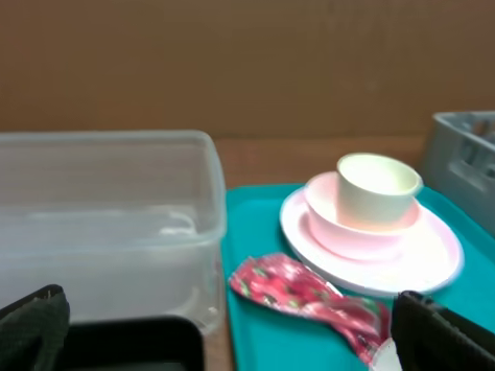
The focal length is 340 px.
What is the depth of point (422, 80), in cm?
61.7
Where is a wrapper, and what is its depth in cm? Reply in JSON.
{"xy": [308, 293], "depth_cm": 29.2}
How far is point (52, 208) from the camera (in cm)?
40.3
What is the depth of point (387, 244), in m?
0.33
